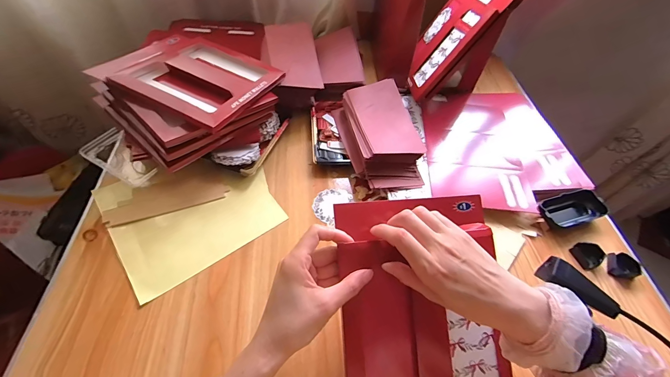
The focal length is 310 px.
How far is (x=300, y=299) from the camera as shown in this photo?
0.296m

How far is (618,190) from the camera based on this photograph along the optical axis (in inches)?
50.58

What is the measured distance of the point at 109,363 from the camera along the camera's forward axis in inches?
14.02

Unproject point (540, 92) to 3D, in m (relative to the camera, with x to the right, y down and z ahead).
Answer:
(0.854, -0.397, 1.274)

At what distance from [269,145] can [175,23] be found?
1.425 ft

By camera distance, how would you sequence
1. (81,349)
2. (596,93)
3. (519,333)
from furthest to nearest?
(596,93) > (81,349) > (519,333)

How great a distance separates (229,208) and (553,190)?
55.2cm

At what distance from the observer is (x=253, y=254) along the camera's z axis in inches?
17.50

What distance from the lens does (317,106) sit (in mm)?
626

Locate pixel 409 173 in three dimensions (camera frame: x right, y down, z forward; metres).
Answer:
(0.124, -0.024, 0.514)

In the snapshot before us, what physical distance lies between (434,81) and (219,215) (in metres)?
0.443

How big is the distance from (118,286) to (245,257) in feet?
0.534

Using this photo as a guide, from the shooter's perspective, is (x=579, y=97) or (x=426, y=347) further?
(x=579, y=97)

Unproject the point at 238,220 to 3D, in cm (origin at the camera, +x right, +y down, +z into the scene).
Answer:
(-15.0, 5.0, 47.9)

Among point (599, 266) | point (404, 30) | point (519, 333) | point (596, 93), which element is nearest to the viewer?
point (519, 333)

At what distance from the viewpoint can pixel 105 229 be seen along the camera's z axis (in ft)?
1.467

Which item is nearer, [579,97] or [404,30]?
[404,30]

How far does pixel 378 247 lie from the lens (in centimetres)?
33.7

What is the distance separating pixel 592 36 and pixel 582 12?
3.76 inches

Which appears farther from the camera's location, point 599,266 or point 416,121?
point 416,121

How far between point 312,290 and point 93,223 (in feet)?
1.220

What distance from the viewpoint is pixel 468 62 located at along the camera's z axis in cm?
63.2

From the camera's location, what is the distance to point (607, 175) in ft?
4.178
